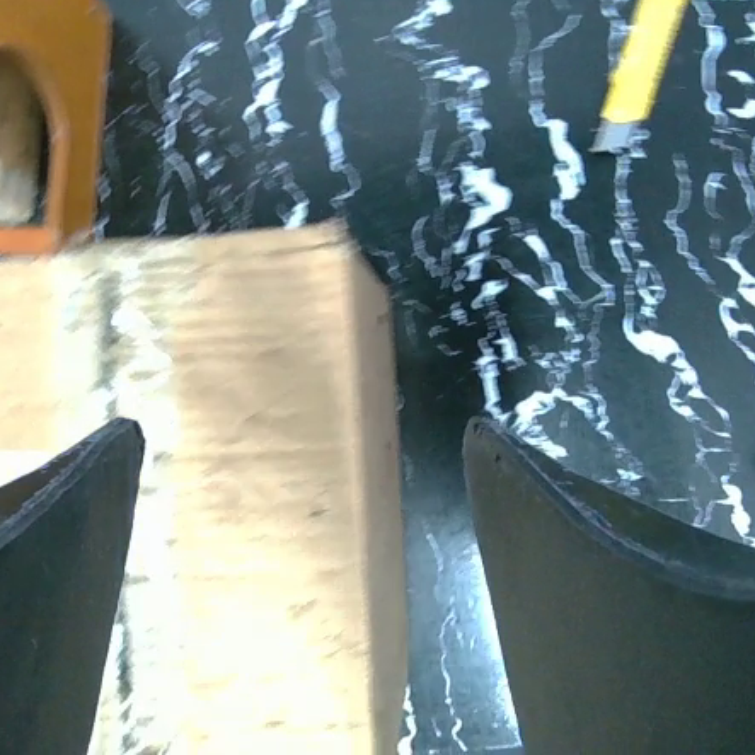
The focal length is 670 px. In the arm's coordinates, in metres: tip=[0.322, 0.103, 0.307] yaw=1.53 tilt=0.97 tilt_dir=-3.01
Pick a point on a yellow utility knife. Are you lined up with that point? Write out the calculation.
Yellow utility knife: pixel (657, 17)
Going straight down, the gripper lands at: (422, 418)
Gap right in the picture ≈ 0.151 m
Gap up in the picture ≈ 0.247 m
Picture right, in the arm's axes = (cos(yaw), sin(yaw)) = (cos(1.53), sin(1.53)) = (0.041, 0.999)
Picture up, in the arm's axes = (-sin(yaw), cos(yaw)) = (-0.999, 0.041)
Move = gap right × picture right + gap up × picture up = 0.151 × (0.041, 0.999) + 0.247 × (-0.999, 0.041) = (-0.241, 0.161) m
New position = tip + move = (0.322, 0.103) + (-0.241, 0.161) = (0.081, 0.264) m
Distance to move = √((-0.241)² + 0.161²) = 0.290 m
Lined up (within 0.02 m)? 0.290 ≥ 0.02, so no
